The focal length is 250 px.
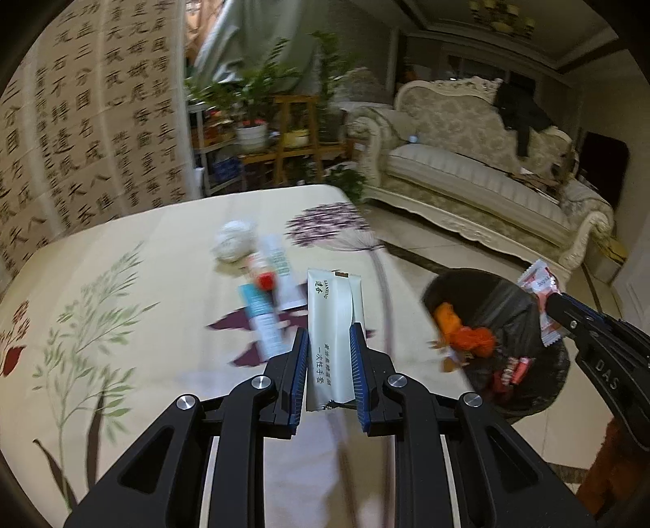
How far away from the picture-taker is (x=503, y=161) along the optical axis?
1.429 m

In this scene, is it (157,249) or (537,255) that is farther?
(537,255)

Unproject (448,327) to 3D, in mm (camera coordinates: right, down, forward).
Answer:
(201, 90, 376)

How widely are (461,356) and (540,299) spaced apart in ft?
0.777

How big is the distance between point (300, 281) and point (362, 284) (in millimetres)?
62

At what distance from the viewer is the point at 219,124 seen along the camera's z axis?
47.58 inches

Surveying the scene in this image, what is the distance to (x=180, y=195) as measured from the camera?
35.87 inches

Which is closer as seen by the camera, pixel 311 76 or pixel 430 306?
pixel 430 306

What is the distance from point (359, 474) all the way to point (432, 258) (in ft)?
4.477

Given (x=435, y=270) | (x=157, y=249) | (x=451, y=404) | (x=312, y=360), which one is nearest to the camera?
(x=451, y=404)

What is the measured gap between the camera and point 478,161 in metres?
1.540

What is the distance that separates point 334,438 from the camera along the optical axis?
0.137m

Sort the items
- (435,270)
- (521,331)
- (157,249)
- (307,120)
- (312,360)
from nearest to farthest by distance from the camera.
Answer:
(312,360) → (157,249) → (521,331) → (307,120) → (435,270)

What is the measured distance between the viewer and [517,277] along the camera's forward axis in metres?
1.244

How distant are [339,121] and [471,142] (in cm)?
112.6

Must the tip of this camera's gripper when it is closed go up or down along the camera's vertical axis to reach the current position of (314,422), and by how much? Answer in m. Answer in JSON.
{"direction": "down", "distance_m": 0.065}

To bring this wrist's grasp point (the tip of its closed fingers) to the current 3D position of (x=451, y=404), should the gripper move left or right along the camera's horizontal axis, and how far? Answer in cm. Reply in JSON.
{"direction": "right", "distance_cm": 4.3}

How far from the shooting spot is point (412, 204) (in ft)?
4.914

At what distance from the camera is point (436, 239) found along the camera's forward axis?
1.478 meters

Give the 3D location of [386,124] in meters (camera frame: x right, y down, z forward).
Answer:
(0.361, -0.913, 1.308)

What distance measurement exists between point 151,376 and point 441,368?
23.7cm

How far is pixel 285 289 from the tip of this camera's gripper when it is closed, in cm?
11.1

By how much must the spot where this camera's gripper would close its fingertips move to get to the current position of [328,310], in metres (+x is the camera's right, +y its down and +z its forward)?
(0.000, -0.014, 0.004)

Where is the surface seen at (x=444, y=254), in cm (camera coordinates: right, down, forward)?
(69.3, -11.2, 137.7)

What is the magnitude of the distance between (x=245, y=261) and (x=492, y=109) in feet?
7.074

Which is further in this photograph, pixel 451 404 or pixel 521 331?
pixel 521 331

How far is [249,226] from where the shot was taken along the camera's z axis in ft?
0.864
